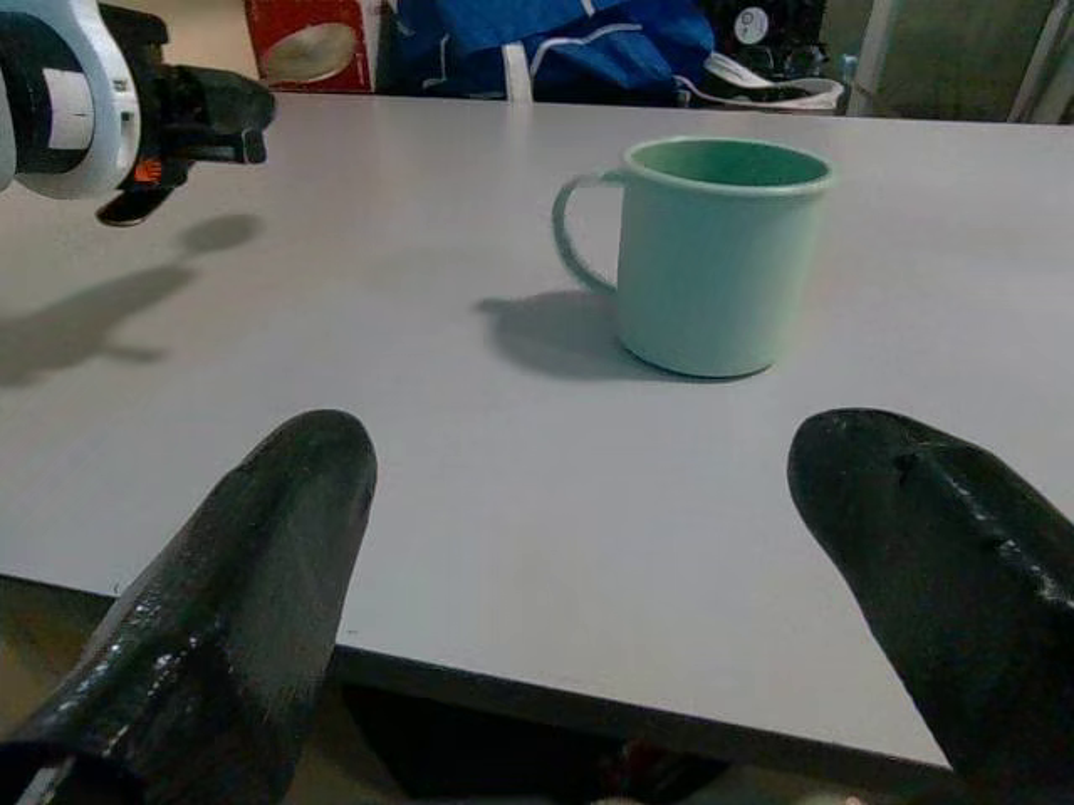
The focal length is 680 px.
Check whether the width of the mug at pixel 719,250 is under 10 cm.
yes
For this image, determine the depth of the mug at pixel 719,250.
24.6 cm
